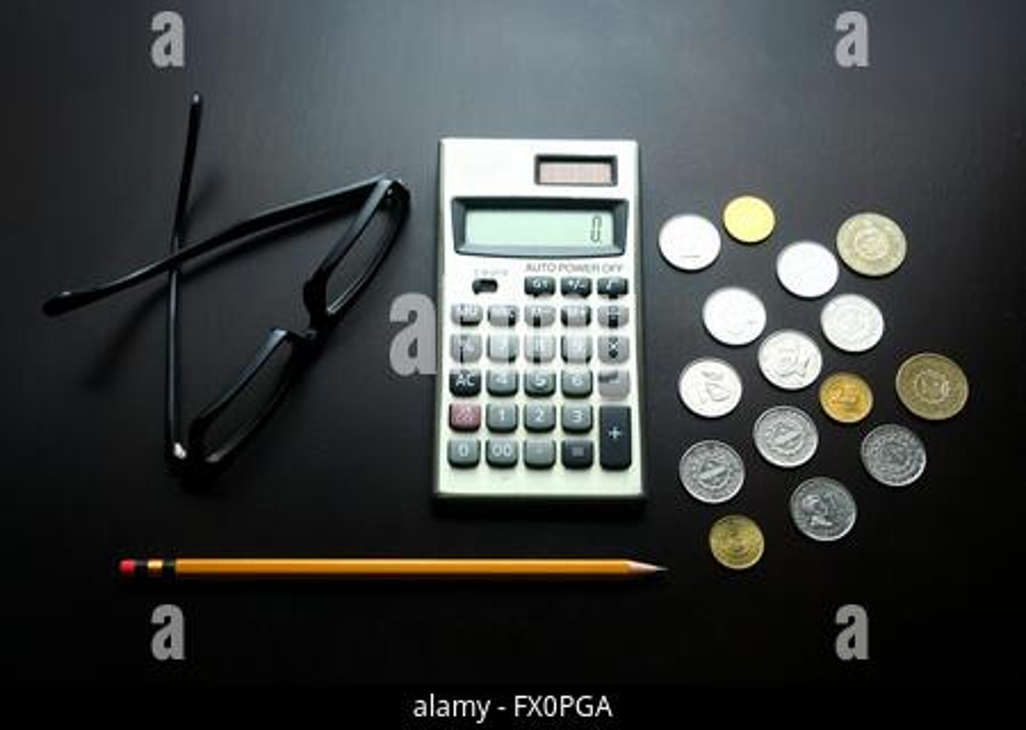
How far is the yellow pencil at (x=384, y=566) to the eyeglasses at (x=277, y=345)? Report lengths in millimeters. A rough figure will do. Answer in a sentence.
=> The real-world distance between the yellow pencil at (x=384, y=566) and the eyeglasses at (x=277, y=345) is approximately 86 millimetres.
What is the distance between the camera and the silver coin at (x=824, y=509)? Report lengths in millimeters. A rough figure will do. Answer in a sentence.
=> Relative to the camera, the silver coin at (x=824, y=509) sits at a depth of 539 millimetres.
Quick one: depth of the coin at (x=931, y=386)? Report lengths in millimeters. A rough figure will do. Answer in a sentence.
=> The camera is separated from the coin at (x=931, y=386) by 553 millimetres.
distance the calculator at (x=536, y=318) and the silver coin at (x=824, y=509)
Report lengths in millimeters. A rough figure will do. Answer in a sentence.
=> Measured in 3D, the distance from the calculator at (x=536, y=318) to the silver coin at (x=824, y=509) is 124 millimetres.
Taking depth into account, what's the distance between the coin at (x=931, y=386) and the surface at (x=755, y=569)? Report lengths in millimeters. A rough figure will do. Answer in a sentence.
=> The actual distance between the coin at (x=931, y=386) and the surface at (x=755, y=569) is close to 95 millimetres.
Under 1200 millimetres from the camera, the yellow pencil?
=> yes
